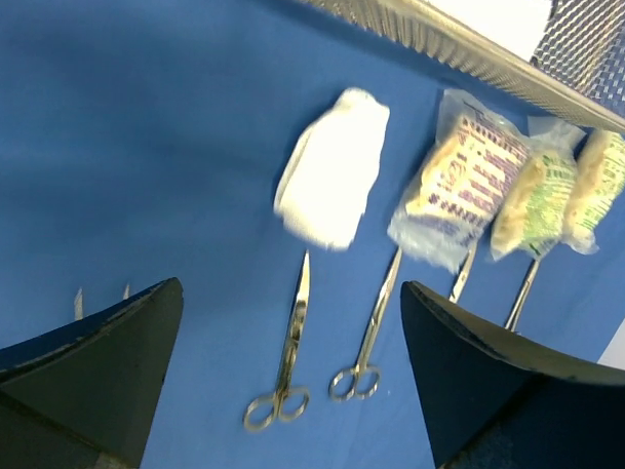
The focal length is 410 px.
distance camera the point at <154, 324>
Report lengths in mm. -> ~121 mm
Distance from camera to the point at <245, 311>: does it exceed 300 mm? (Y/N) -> N
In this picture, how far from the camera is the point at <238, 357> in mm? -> ~249 mm
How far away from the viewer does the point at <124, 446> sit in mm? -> ~101 mm
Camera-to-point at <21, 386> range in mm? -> ~65 mm
